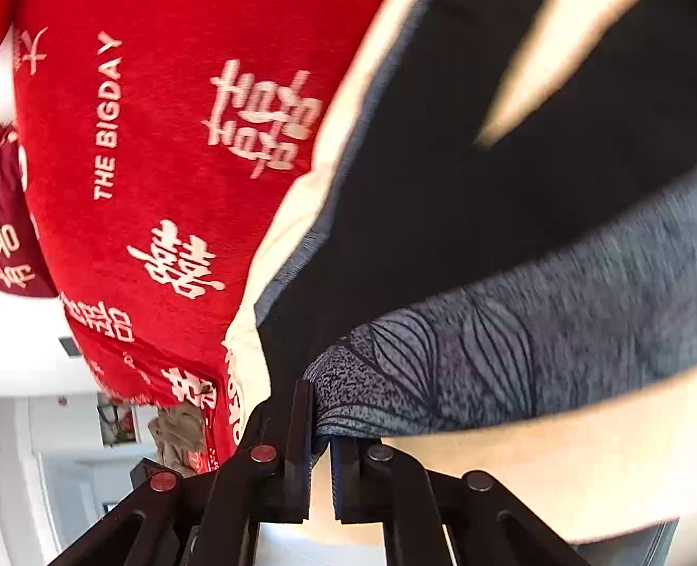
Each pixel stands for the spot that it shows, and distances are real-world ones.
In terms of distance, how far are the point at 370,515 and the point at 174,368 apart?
3.811ft

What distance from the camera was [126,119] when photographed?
13.76 inches

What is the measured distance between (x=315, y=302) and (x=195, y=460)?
4.669 ft

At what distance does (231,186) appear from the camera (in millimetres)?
461

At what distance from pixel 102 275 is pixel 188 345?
337 mm

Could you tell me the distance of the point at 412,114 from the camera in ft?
0.771

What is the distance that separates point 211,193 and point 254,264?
0.182m

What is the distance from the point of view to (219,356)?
0.919 m

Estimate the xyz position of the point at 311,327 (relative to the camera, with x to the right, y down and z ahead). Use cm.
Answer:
(-4.6, 5.5, 39.5)

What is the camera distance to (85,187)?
1.386 feet

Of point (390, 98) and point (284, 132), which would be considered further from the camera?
point (284, 132)

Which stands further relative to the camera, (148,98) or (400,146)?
(148,98)

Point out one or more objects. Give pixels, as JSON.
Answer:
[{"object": "pants", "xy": [510, 202]}]

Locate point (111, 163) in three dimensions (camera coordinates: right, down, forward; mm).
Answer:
(-381, -209, 400)

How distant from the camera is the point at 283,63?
1.015ft

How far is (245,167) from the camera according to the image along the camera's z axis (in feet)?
1.443

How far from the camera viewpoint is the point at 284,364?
1.516 ft

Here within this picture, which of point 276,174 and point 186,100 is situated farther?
point 276,174
